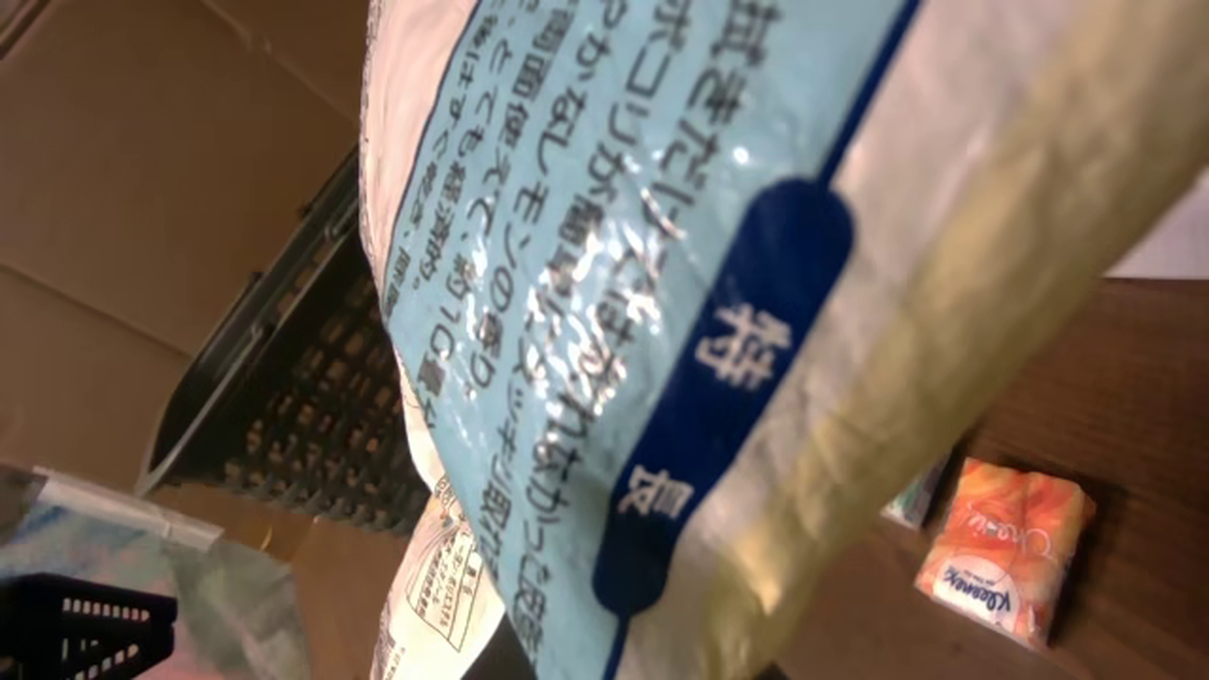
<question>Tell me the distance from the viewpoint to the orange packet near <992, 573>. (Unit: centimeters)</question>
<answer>Around 27.4 cm</answer>
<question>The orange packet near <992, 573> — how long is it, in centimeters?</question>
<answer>Around 7.3 cm</answer>
